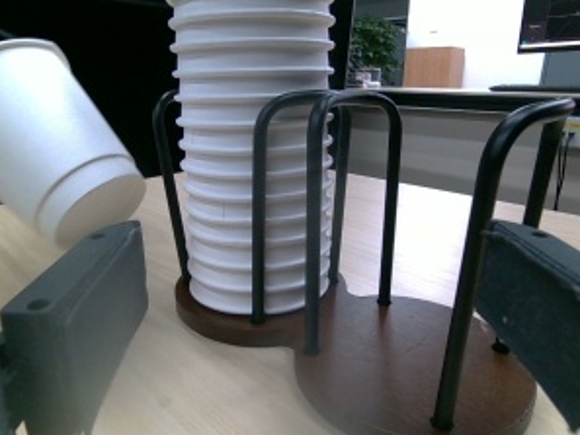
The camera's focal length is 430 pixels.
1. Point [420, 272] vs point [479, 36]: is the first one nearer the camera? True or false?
True.
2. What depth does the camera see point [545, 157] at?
Roughly 6.8 inches.
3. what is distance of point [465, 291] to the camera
Roughly 5.5 inches.
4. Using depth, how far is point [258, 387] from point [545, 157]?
Roughly 6.2 inches.
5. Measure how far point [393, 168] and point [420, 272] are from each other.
Roughly 4.8 inches.
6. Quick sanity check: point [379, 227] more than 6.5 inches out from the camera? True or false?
True.
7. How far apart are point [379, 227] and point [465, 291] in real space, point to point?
Roughly 10.7 inches.
